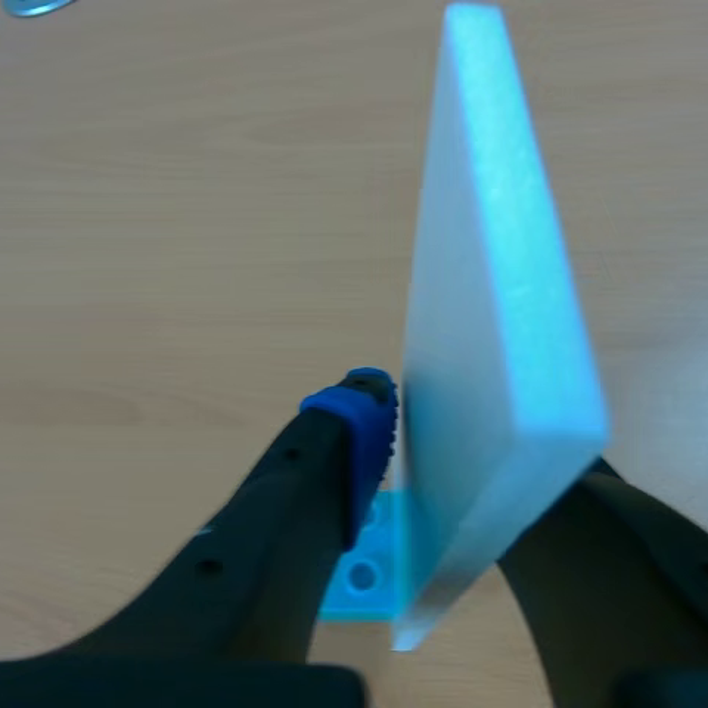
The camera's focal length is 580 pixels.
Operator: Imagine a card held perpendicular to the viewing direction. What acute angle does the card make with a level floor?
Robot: 30 degrees.
